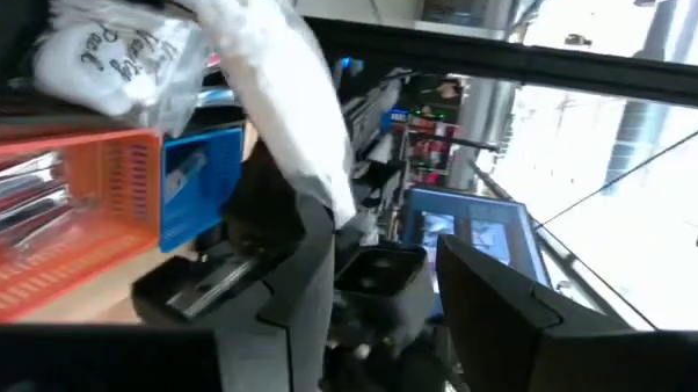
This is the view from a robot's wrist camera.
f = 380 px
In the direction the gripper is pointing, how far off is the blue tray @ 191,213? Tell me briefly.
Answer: Around 30.9 centimeters to go.
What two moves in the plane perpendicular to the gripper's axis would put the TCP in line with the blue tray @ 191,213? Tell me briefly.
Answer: Move 19.8 centimeters left and 13.4 centimeters down.
